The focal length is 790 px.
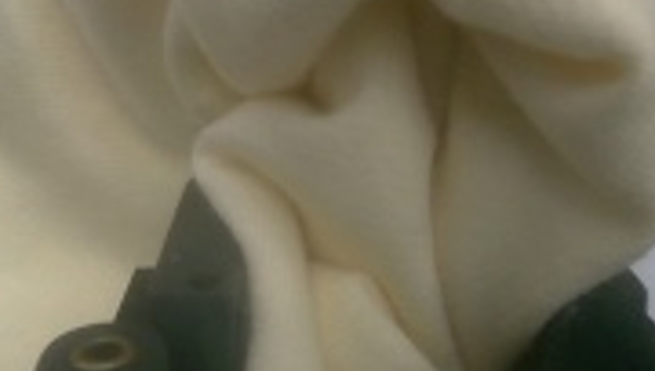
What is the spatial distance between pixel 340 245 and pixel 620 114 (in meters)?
0.03

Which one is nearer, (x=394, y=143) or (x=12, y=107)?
(x=394, y=143)

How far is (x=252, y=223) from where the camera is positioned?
8.5 cm

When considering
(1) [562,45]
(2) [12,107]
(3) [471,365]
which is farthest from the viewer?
(2) [12,107]

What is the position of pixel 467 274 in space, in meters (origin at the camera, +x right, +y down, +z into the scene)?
(0.015, 0.009, 0.084)

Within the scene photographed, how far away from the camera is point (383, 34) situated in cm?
7.9

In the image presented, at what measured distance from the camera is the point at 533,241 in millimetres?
80

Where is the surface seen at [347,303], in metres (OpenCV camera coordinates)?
(0.002, 0.013, 0.085)

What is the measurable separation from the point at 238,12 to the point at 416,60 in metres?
0.02

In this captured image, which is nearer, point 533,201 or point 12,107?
point 533,201

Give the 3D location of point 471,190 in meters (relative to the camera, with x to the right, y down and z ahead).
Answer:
(0.014, 0.001, 0.081)

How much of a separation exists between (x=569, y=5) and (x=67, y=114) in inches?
2.97

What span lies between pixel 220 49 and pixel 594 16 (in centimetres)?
3.7

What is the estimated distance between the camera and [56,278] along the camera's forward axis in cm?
12.2

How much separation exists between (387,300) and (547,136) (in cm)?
2.5

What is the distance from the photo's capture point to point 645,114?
0.07m

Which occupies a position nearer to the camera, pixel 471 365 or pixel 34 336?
pixel 471 365

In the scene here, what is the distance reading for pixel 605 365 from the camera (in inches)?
3.05

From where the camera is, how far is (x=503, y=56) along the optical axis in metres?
0.07

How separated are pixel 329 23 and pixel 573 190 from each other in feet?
0.09

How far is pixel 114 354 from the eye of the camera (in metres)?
0.07

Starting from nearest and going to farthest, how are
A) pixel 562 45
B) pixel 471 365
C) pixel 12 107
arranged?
pixel 562 45 < pixel 471 365 < pixel 12 107

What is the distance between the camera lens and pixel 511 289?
0.08 metres
